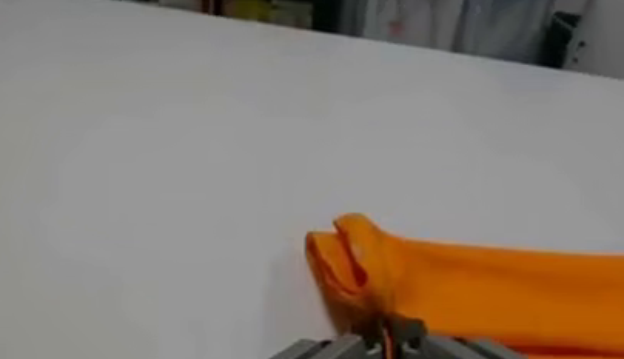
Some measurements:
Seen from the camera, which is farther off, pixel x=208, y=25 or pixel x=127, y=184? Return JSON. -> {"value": "pixel x=208, y=25"}
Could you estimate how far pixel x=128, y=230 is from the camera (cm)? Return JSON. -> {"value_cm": 27.1}
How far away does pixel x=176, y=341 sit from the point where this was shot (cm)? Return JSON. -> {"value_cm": 21.4}
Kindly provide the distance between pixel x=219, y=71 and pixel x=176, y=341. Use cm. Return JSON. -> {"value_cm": 30.6}
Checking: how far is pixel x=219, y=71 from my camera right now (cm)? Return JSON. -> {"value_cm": 47.1}
